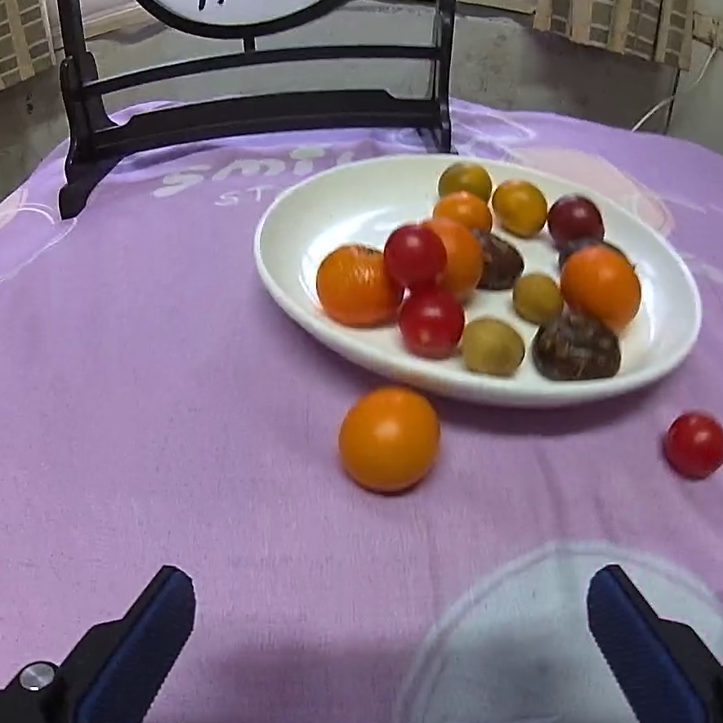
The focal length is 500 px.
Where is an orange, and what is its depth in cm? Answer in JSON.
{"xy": [390, 433], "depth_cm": 17.7}
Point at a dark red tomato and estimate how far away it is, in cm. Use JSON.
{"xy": [693, 440], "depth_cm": 19.5}
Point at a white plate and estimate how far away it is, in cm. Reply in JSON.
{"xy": [363, 201], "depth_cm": 32.2}
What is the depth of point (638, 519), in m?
0.191
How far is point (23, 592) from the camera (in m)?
0.156
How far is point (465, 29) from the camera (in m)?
0.776
